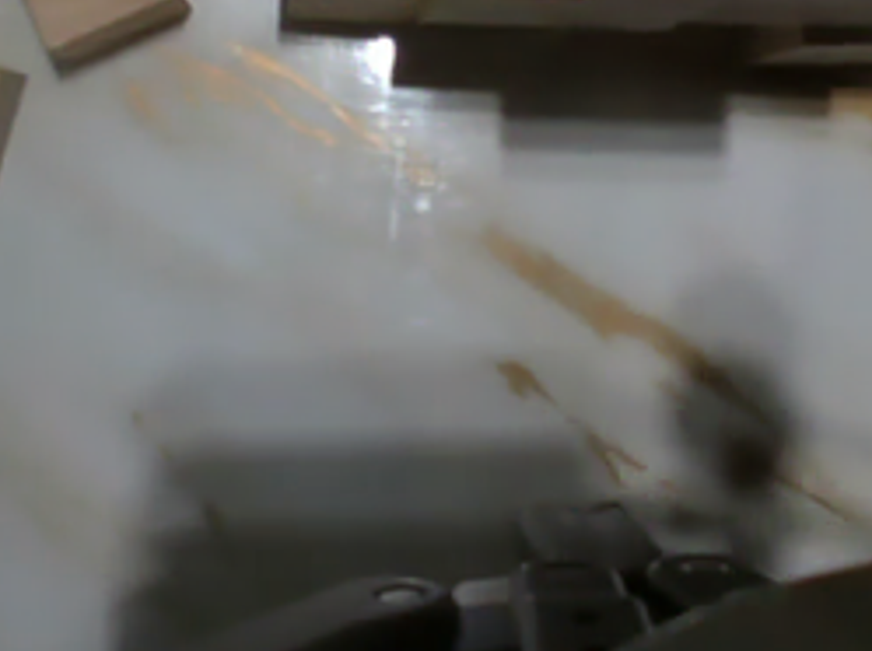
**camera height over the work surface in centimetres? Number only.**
35.7

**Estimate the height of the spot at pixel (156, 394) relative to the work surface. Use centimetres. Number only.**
0.0

